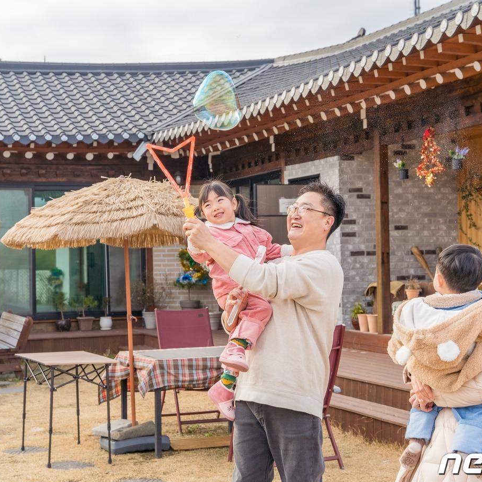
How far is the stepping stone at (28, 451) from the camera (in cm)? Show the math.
Edge pixels: (4, 451), (47, 449)
Actual size ~ 29.9 cm
Size in pixels = sqrt((47 - 4)**2 + (451 - 449)**2) = 43 px
Focal length ~ 830 px
Depth = focal length * actual size / size in pixels = 830 * 29.9 / 43 = 577.1 cm
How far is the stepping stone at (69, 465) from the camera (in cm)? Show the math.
Edge pixels: (51, 465), (93, 465)
Actual size ~ 27.2 cm
Size in pixels = 93 - 51 = 42 px
Depth = focal length * actual size / size in pixels = 830 * 27.2 / 42 = 537.5 cm
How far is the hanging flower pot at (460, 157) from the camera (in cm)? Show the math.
Edge pixels: (465, 146), (455, 170)
Actual size ~ 21.9 cm
Size in pixels = sqrt((465 - 455)**2 + (170 - 146)**2) = 26 px
Depth = focal length * actual size / size in pixels = 830 * 21.9 / 26 = 699.1 cm
